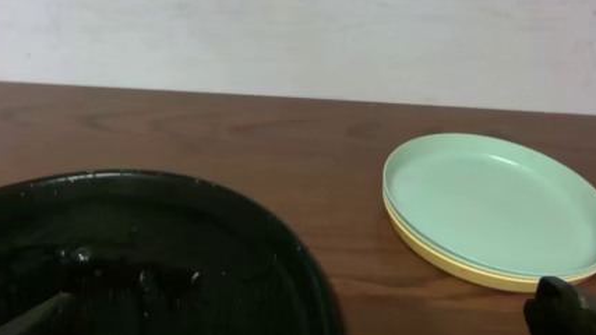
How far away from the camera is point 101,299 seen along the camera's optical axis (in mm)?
314

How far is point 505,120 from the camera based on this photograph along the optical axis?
57.8 centimetres

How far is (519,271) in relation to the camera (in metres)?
0.322

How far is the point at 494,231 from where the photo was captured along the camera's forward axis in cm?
38.4

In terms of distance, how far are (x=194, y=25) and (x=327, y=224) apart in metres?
0.340

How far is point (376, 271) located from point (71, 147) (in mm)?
361

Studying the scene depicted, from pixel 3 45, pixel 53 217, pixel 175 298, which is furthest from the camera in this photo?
pixel 3 45

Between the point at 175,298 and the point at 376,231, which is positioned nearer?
the point at 175,298

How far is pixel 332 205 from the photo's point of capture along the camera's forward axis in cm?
41.8

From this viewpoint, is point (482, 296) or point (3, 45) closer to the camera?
point (482, 296)

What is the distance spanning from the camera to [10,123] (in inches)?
21.43

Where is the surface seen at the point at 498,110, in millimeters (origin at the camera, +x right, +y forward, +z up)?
(268, 602, 76)

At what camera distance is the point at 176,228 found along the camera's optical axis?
1.249 ft

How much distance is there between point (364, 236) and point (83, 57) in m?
0.480

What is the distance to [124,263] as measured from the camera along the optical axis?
0.344m

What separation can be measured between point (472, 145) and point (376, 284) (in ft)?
0.670

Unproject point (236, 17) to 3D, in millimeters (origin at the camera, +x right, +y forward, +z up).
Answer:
(-78, 573, 192)

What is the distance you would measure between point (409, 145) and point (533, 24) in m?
0.255

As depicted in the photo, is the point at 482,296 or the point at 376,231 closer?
the point at 482,296

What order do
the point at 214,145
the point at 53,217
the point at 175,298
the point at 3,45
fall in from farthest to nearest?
the point at 3,45 → the point at 214,145 → the point at 53,217 → the point at 175,298

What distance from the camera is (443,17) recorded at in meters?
0.552

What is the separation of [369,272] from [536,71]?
0.395 m

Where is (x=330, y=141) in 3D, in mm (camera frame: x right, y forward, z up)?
(37, 522, 30)
